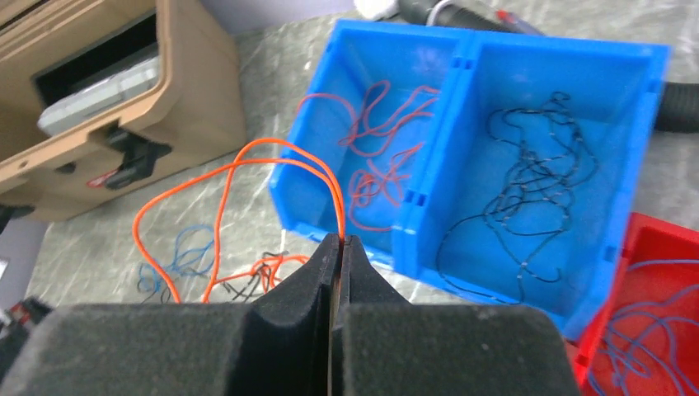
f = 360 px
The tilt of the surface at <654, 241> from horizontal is 79 degrees.
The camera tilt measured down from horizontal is 64 degrees.
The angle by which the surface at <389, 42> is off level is 87 degrees.
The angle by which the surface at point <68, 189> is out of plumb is 6 degrees.
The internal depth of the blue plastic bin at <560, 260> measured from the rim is 10.7 cm.
